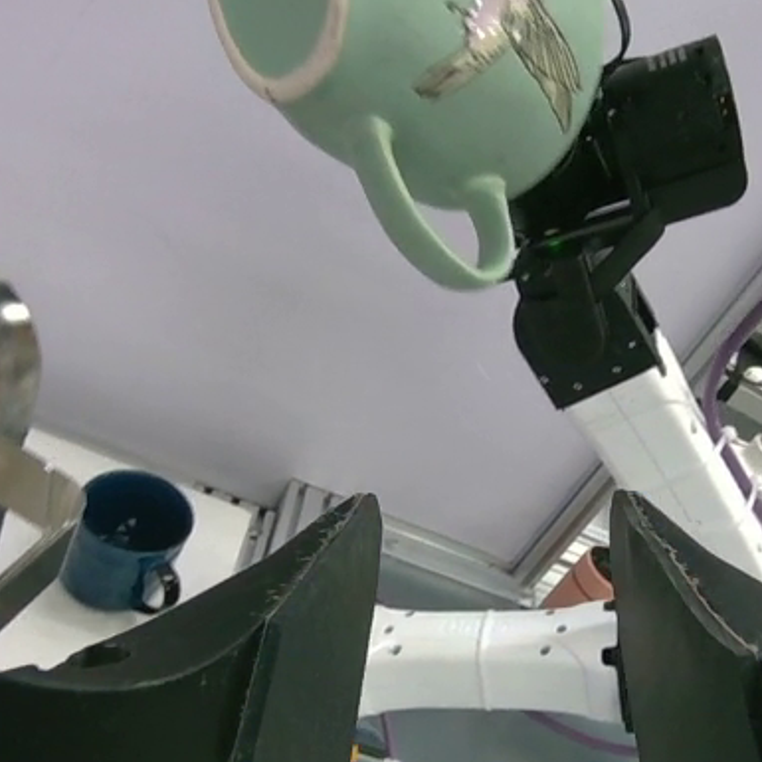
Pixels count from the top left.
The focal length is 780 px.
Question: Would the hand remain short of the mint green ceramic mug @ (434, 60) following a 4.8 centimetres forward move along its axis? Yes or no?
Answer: Yes

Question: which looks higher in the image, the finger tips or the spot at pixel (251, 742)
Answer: The finger tips

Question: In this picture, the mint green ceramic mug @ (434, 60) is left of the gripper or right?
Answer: left

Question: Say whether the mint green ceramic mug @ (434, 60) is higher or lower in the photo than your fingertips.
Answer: Higher

